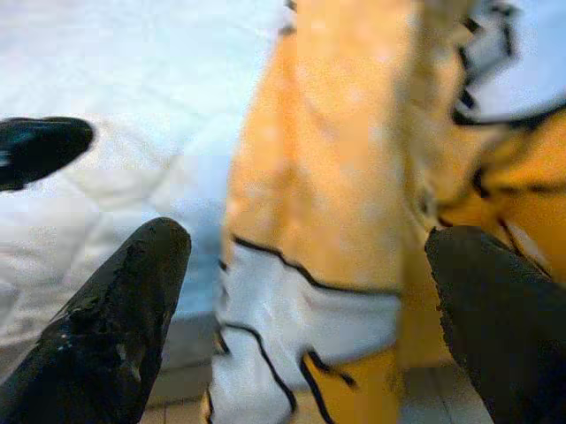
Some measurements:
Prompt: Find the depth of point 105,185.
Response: 29.9 centimetres from the camera.

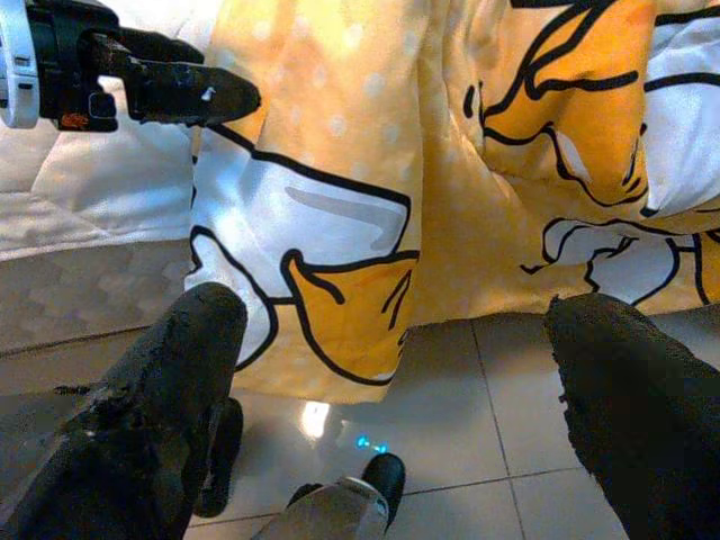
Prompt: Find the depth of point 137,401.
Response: 6.1 centimetres from the camera.

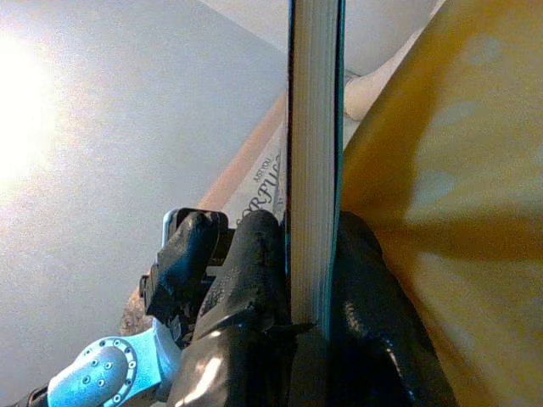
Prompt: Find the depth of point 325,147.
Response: 6.2 centimetres from the camera.

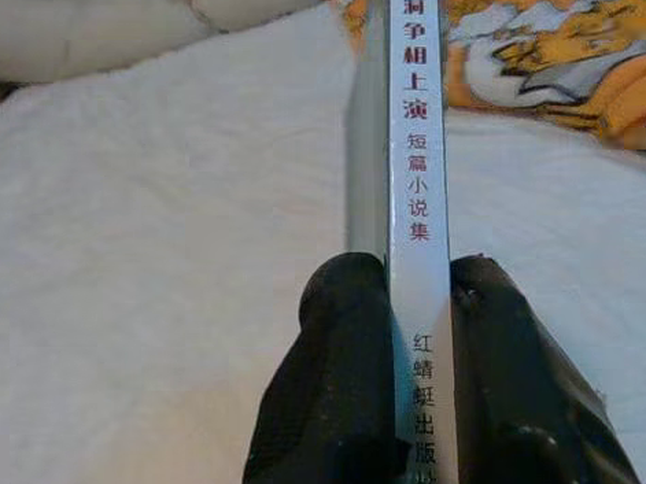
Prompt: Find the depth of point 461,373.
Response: 7.6 centimetres from the camera.

